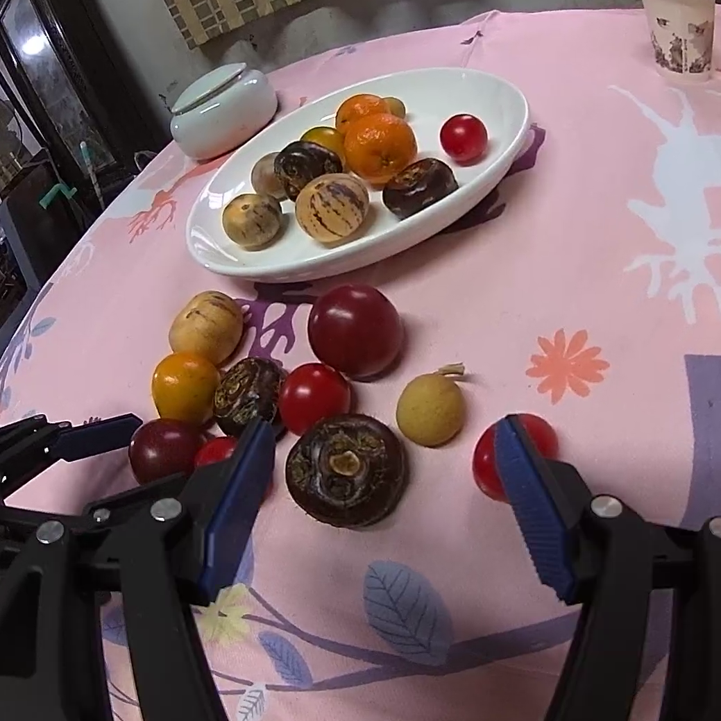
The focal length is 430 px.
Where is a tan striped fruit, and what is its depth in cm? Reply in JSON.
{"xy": [332, 205], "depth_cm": 22.3}
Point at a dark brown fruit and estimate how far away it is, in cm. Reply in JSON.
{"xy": [348, 468], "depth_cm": 14.3}
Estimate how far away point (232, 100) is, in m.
0.42
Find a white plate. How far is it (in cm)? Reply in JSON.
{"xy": [433, 96], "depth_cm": 32.4}
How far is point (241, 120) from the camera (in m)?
0.43
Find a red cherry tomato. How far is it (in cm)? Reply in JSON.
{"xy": [463, 139], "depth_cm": 24.5}
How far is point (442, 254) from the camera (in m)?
0.22
